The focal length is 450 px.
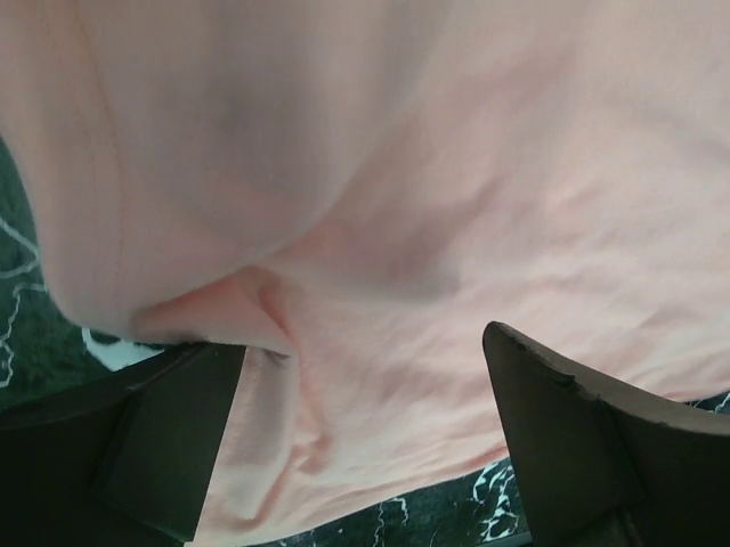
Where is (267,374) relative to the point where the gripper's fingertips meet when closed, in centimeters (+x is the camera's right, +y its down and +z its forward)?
(-3.5, 1.7, 1.5)

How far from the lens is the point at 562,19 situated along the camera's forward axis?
0.450 ft

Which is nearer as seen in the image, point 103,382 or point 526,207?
point 103,382

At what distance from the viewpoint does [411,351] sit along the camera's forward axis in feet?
0.592

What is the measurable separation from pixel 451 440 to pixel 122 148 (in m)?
0.187

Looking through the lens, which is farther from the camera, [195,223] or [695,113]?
[695,113]

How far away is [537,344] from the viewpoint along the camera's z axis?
0.400 ft

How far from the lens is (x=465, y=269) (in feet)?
0.553

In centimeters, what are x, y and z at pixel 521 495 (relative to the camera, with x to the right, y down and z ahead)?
(4.1, 5.7, 11.6)

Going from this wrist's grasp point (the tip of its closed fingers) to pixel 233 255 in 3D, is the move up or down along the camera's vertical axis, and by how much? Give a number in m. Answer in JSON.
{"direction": "up", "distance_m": 0.026}

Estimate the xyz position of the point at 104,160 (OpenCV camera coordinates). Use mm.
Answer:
(-69, -31, 117)

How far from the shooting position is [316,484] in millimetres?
200

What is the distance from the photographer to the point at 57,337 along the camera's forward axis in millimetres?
134

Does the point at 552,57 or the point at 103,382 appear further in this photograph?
the point at 552,57

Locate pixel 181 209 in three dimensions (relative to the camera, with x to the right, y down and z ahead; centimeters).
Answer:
(-5.3, -2.0, 12.8)

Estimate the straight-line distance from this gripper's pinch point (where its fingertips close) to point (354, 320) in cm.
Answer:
1.8

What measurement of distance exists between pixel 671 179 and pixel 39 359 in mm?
242

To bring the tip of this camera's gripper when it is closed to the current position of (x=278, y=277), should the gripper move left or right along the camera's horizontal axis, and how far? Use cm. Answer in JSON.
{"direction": "left", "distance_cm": 2.8}

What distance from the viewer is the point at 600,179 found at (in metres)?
0.172

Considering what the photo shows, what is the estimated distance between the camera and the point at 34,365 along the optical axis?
5.34 inches

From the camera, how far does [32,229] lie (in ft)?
0.387

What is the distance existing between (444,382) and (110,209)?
0.476ft

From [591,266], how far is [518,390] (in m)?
0.099

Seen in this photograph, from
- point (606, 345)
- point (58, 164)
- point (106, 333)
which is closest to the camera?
point (58, 164)

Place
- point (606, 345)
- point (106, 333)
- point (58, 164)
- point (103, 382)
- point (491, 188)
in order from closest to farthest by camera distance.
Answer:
point (103, 382) < point (58, 164) < point (106, 333) < point (491, 188) < point (606, 345)

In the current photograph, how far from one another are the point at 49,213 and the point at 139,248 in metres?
0.023

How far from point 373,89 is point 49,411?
0.359 feet
